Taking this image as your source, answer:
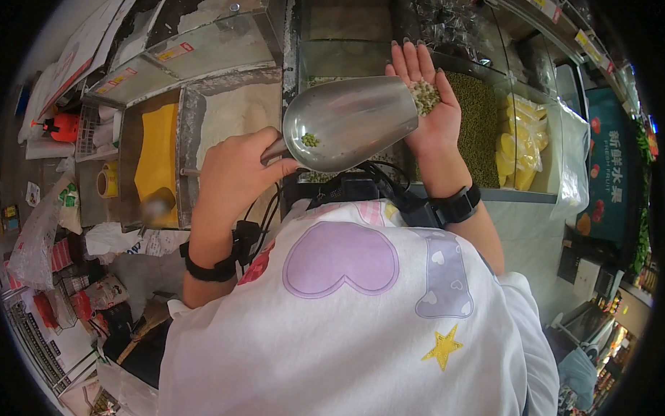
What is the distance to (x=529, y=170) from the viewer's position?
50.4 cm

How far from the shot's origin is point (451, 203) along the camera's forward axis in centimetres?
23.2

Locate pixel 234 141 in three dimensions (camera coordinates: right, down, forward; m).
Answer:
(-0.095, -0.065, 0.195)

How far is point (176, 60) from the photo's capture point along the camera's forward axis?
323 mm

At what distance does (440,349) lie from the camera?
0.387ft

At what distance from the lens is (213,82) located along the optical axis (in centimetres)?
46.6

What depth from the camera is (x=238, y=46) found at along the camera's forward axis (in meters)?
0.346

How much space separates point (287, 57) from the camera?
1.256 ft

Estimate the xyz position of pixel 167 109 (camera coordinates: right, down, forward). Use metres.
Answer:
(-0.573, -0.351, 0.563)

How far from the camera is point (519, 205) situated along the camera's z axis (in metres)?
1.141

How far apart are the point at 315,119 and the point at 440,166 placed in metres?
0.156

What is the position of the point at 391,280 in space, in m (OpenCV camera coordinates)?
(0.042, 0.051, 0.147)

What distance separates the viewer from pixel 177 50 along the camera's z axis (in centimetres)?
28.8

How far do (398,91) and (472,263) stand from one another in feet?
0.641
